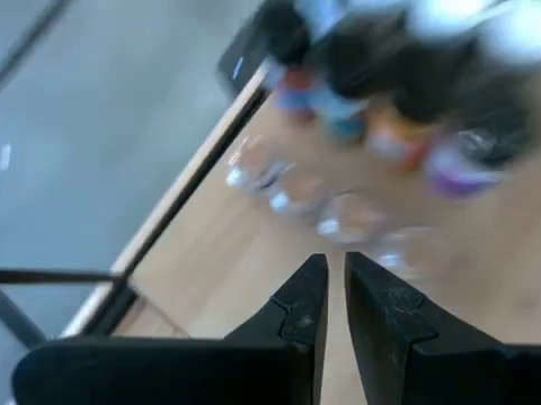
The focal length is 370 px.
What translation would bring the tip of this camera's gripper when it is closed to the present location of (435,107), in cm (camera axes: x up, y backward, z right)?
(7.1, -8.0, 6.9)

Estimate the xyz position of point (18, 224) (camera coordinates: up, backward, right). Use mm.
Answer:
(-76, -1324, -869)

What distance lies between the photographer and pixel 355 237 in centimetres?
27.5

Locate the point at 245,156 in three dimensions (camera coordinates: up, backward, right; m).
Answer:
(0.038, -0.305, -0.020)

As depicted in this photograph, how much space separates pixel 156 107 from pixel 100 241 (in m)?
0.487

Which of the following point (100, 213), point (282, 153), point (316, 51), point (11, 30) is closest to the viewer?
point (316, 51)

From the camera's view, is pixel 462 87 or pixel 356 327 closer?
pixel 356 327

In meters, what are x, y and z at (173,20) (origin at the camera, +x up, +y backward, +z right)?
(0.657, -1.346, -0.349)

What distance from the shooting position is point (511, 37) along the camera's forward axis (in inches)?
6.73

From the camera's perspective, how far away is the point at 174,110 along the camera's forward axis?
4.160 ft

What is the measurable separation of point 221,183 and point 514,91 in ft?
0.704

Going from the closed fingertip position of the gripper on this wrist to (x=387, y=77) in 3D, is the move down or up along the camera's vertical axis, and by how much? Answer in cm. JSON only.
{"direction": "up", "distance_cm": 8.9}

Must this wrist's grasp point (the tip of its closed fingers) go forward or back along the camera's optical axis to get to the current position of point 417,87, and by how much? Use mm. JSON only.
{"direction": "forward", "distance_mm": 80}

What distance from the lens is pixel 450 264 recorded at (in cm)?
29.6

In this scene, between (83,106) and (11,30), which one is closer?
(83,106)

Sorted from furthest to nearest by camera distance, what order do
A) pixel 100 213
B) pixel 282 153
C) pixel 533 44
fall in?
pixel 100 213 > pixel 282 153 > pixel 533 44

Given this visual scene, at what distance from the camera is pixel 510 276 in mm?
284

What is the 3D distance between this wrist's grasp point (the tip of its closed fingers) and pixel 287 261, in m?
0.177

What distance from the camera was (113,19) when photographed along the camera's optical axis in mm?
1412

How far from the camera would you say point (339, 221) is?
0.918 ft

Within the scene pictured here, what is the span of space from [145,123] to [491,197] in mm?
1189

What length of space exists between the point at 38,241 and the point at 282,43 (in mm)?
1355

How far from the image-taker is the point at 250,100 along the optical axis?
338mm

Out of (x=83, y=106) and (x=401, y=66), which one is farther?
(x=83, y=106)

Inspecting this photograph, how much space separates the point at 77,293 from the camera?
105.8 centimetres

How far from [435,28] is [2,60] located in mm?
1778

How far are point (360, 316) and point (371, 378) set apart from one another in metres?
0.013
